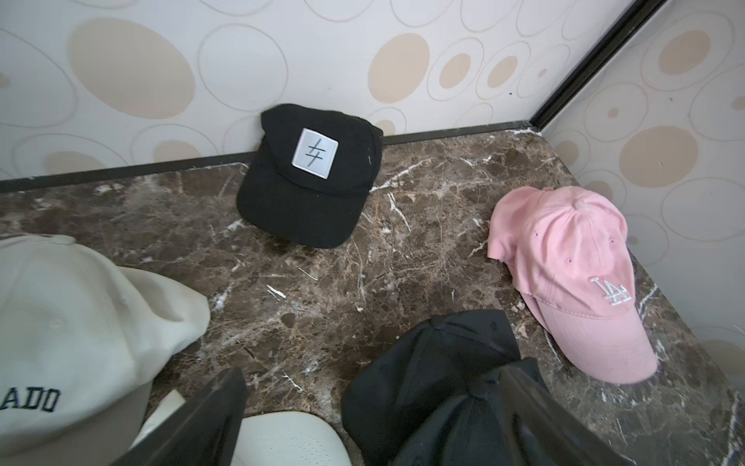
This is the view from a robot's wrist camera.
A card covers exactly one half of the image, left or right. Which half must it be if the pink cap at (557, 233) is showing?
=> Left.
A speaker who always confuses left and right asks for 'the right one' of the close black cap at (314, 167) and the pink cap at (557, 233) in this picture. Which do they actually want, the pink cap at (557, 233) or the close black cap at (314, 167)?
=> The close black cap.
